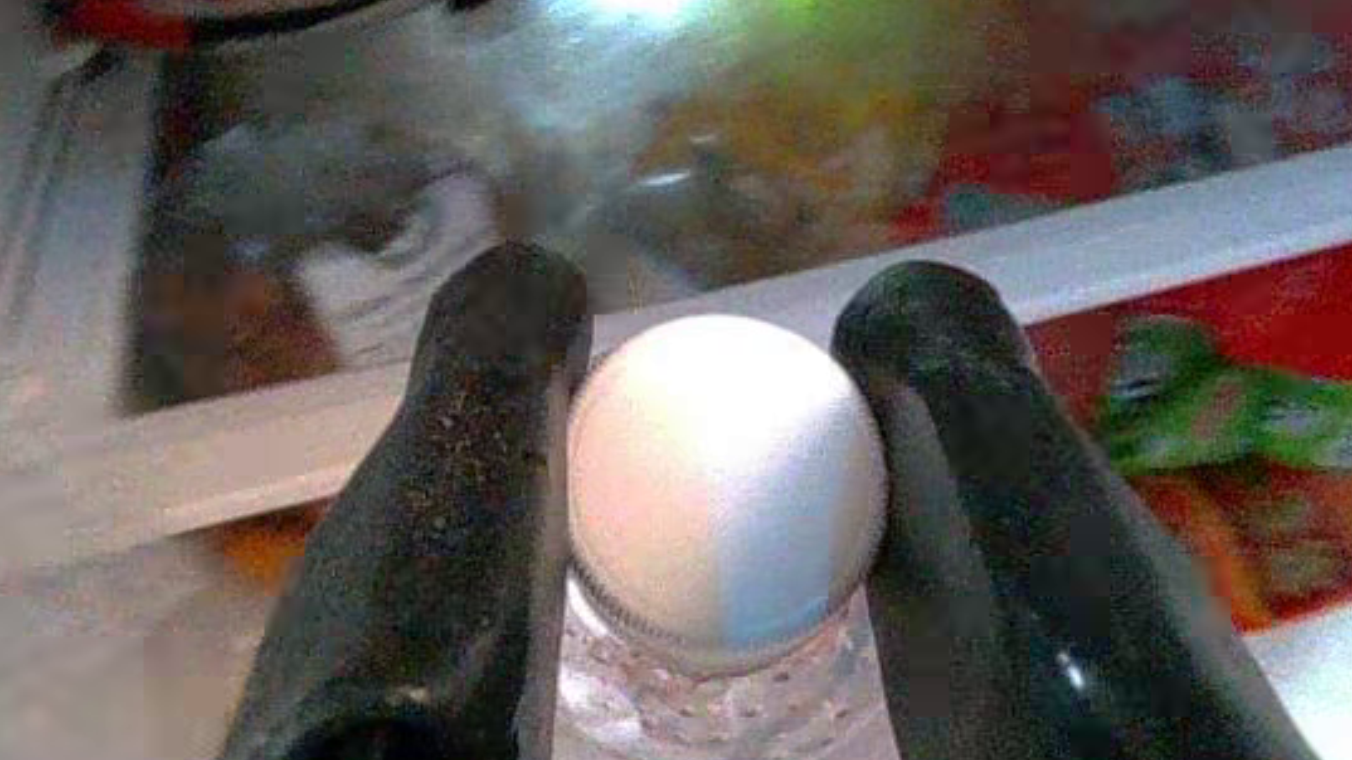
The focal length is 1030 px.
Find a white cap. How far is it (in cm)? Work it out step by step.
Pixel: (723, 474)
Opposite edges: (727, 318), (727, 670)
Span in pixels = 670 - 318 = 352 px
Physical span: about 2.9 cm
Depth = focal length * physical span / span in pixels = 1030 * 2.9 / 352 = 8.5 cm
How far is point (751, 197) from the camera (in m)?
0.390
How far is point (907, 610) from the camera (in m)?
0.080
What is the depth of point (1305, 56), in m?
0.398
